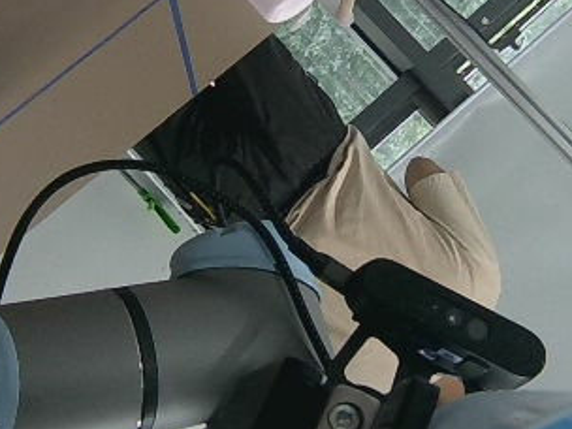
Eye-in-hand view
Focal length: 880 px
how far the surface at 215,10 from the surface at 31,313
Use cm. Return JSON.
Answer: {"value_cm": 77.0}
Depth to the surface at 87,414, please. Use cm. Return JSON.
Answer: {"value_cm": 41.1}
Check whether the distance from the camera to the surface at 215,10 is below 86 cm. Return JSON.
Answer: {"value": false}
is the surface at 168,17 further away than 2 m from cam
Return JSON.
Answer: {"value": false}
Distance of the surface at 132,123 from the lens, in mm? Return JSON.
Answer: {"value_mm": 1245}
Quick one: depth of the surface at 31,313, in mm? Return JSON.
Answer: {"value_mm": 419}
